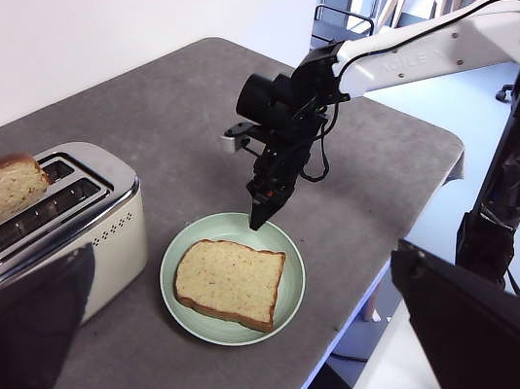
To centre the toaster by trimming the frame, which side should I trim, left or right?
Answer: Right.
If the toaster were knocked straight sideways toward the closer of the photo's left and right edges, which edge would it head for, left or right?
Answer: Left.
